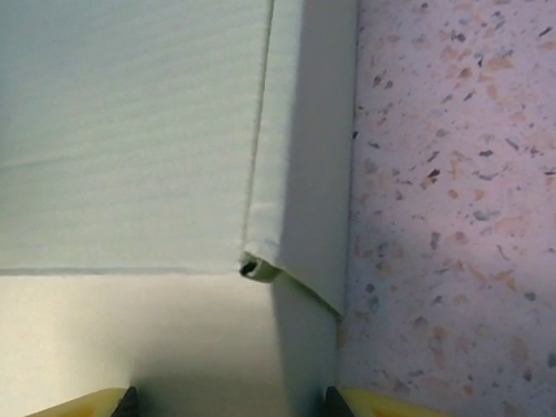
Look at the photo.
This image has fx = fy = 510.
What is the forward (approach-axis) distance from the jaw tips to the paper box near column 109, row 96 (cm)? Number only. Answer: 3.5
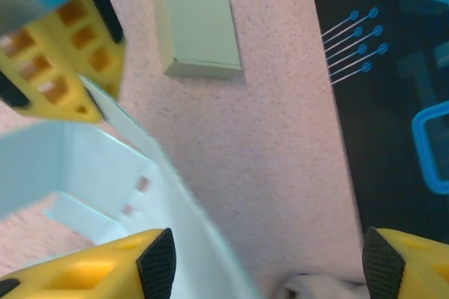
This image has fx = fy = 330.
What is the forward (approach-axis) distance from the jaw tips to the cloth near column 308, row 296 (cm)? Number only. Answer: 21.3
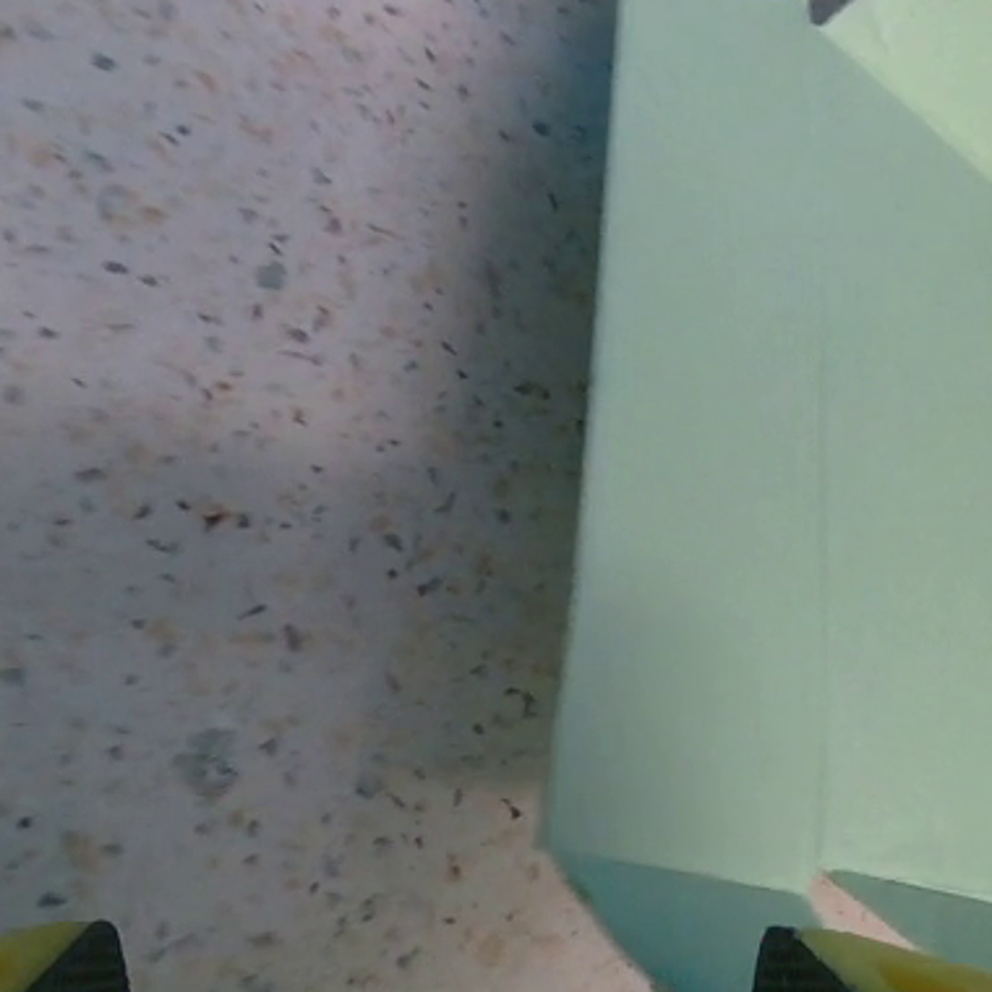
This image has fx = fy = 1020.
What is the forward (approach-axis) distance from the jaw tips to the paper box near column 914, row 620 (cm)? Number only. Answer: 8.3
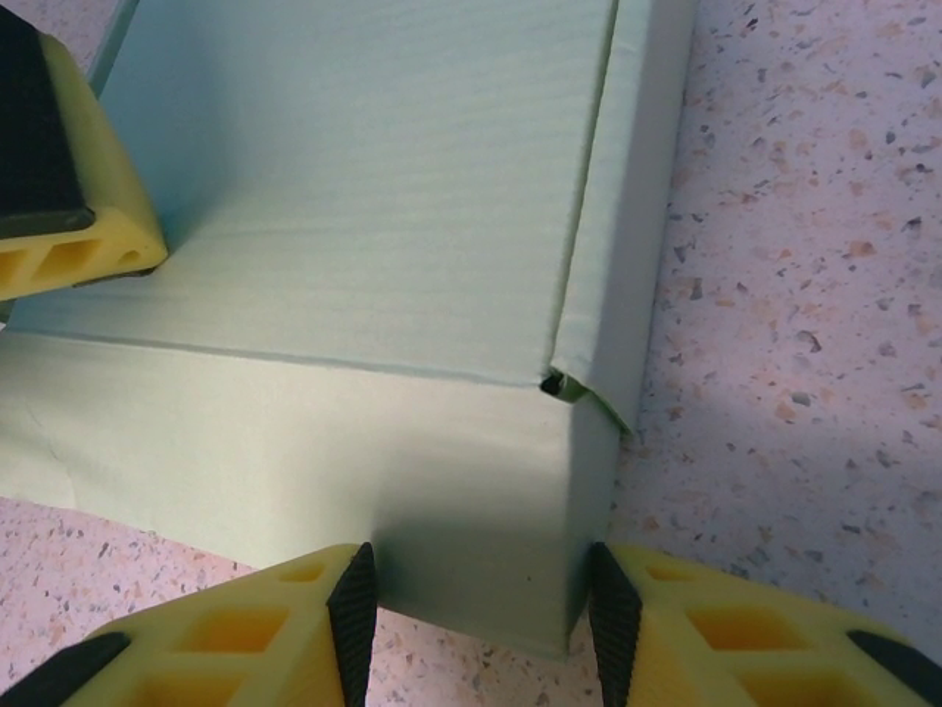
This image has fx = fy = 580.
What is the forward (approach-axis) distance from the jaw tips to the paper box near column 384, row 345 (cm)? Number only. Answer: 1.9
